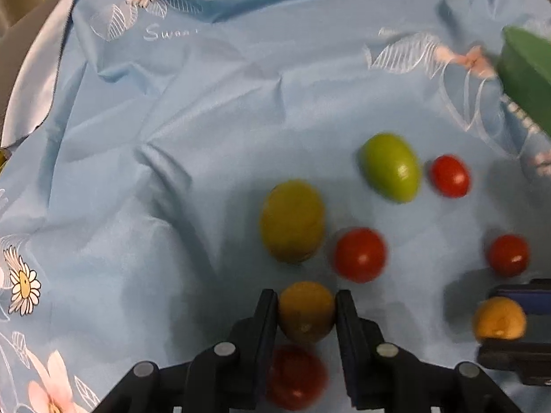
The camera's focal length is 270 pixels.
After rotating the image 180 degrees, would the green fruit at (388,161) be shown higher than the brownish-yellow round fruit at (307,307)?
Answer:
No
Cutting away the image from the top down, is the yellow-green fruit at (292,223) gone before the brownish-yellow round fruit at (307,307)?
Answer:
Yes
